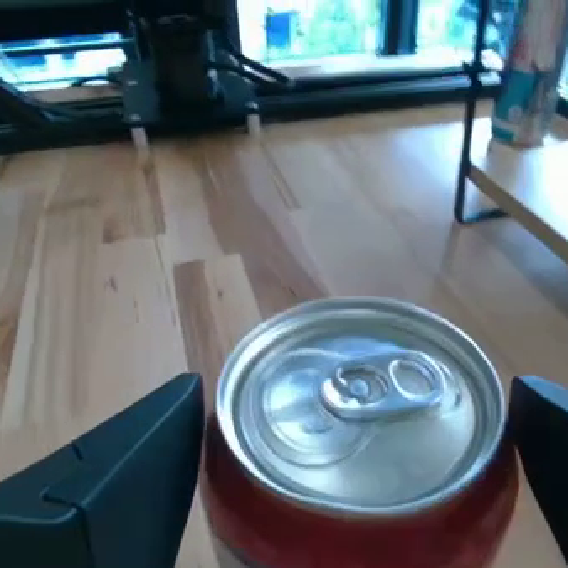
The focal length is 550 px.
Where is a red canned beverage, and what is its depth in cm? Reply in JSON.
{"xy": [358, 484], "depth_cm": 8.9}
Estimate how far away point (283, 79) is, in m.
0.566
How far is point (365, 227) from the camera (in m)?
0.391
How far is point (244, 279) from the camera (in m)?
0.342
